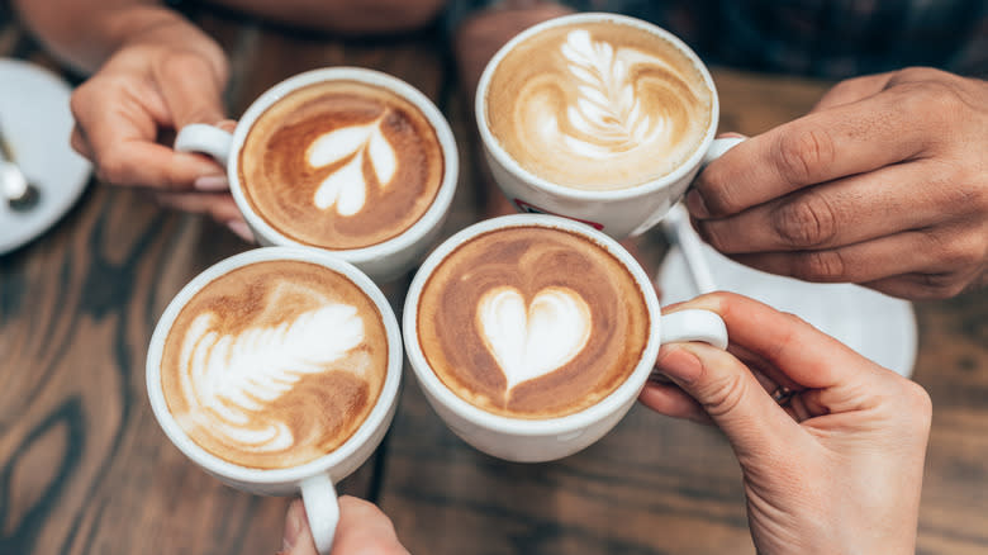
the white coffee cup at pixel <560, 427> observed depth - 31.9cm.
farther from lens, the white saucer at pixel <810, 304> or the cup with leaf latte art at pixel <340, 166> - The white saucer.
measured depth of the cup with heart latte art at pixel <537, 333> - 34.9cm.
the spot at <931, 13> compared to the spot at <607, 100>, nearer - The spot at <607, 100>.
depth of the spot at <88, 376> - 46.6cm.
